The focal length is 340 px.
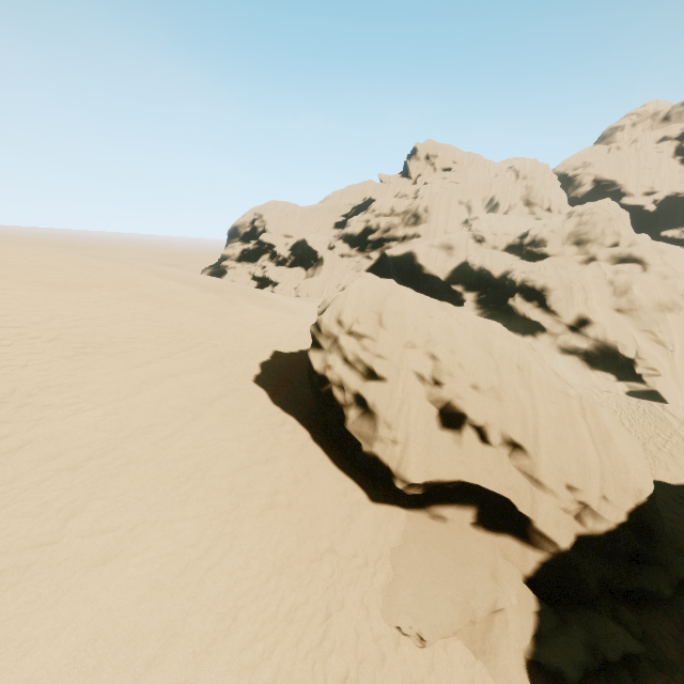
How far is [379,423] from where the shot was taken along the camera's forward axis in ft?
25.8

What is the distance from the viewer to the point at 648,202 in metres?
58.7

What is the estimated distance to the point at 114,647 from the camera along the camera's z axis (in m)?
3.98

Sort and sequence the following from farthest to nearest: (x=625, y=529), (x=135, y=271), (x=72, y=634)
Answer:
(x=135, y=271) > (x=625, y=529) > (x=72, y=634)

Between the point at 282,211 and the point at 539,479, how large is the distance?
2531 inches

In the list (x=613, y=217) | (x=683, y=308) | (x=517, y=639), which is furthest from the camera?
(x=613, y=217)

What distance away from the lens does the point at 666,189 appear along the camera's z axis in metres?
58.5

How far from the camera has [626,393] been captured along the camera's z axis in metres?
19.2

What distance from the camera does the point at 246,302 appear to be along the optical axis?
20125 mm

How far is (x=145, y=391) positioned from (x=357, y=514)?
5.77m

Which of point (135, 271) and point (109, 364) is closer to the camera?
point (109, 364)

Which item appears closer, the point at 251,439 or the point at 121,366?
the point at 251,439

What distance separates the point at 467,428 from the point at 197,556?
18.6ft

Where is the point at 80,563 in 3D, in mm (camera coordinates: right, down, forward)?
(-3495, 2966, 4574)

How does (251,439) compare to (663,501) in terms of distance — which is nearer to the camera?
(251,439)

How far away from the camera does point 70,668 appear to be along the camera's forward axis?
145 inches

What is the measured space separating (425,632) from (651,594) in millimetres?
6076

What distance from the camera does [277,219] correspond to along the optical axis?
6153 cm

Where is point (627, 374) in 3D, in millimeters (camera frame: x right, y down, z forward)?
(16484, 1879, 19719)

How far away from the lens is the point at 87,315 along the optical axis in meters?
11.2

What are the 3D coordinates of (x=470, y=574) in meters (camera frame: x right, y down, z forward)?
(2.34, 4.23, 6.23)

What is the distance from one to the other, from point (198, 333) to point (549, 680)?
12.8 m

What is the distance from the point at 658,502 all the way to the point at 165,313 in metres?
19.5
